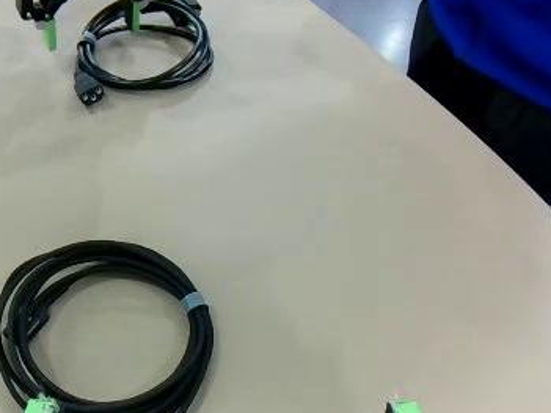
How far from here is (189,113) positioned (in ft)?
1.720

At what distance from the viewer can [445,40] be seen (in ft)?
2.688

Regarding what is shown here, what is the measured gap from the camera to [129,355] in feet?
1.142

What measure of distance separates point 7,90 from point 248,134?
24.8cm

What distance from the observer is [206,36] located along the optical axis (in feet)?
1.911

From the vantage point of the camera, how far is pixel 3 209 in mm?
414

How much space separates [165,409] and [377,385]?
5.57 inches

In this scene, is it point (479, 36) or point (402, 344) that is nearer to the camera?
point (402, 344)

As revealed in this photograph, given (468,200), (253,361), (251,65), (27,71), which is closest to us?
(253,361)

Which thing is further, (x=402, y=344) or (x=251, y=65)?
(x=251, y=65)

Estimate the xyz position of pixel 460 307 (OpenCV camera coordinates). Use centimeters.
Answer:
(14.4, 7.4, 41.8)

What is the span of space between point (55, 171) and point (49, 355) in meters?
0.174

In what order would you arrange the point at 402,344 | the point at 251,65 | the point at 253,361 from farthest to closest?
the point at 251,65, the point at 402,344, the point at 253,361

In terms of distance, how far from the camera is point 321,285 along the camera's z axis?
413 millimetres

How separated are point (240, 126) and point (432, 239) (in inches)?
7.87

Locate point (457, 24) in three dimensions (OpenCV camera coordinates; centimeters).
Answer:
(26.9, -26.8, 77.7)

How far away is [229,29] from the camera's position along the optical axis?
646 mm

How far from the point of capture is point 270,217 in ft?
1.476

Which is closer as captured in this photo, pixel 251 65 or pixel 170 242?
pixel 170 242

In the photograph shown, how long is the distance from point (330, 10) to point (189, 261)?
2565 millimetres

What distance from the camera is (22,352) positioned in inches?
12.39

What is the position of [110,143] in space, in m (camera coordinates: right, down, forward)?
(-0.143, -0.057, 0.481)

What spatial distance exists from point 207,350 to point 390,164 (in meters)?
0.261
